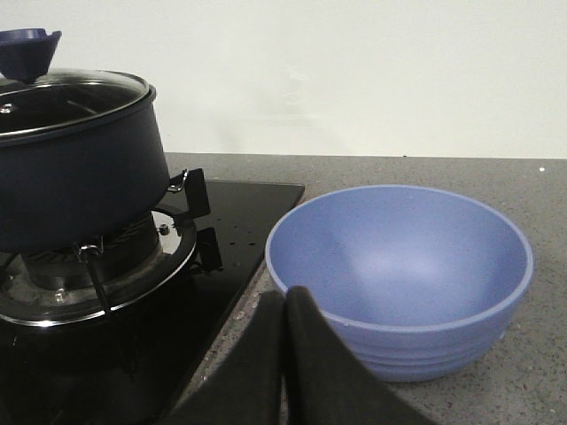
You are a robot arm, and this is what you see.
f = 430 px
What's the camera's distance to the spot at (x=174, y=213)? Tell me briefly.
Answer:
About 42.5 centimeters from the camera.
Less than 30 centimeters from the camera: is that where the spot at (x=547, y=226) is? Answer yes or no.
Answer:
No.
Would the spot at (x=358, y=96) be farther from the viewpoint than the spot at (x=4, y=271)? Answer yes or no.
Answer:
Yes.
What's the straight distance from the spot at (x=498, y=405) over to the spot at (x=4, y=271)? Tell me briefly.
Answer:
About 39.0 centimeters apart.
